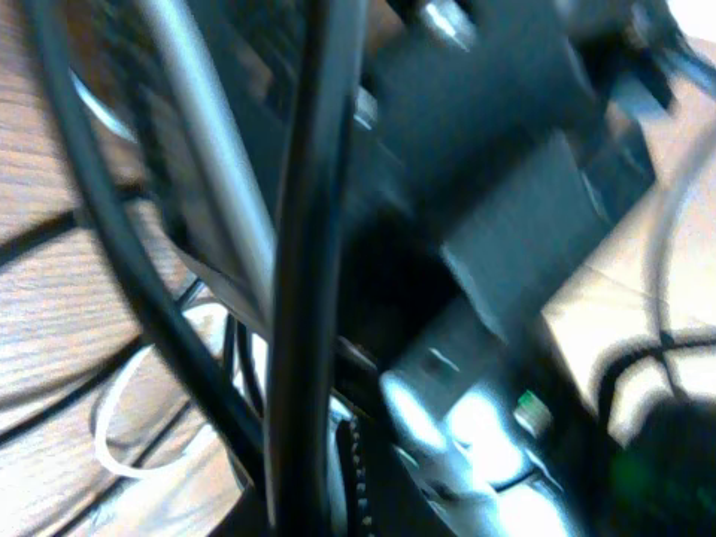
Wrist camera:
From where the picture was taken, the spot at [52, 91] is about 110 millimetres away.
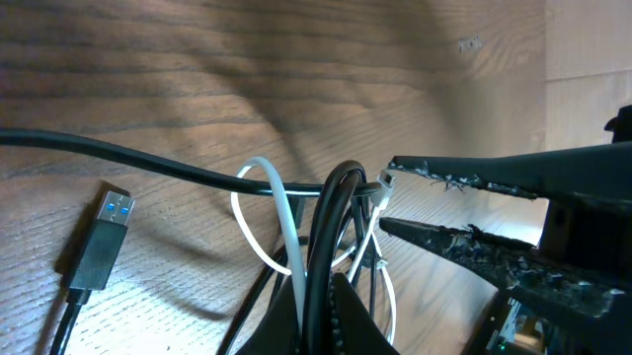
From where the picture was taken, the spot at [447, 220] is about 398 millimetres away.
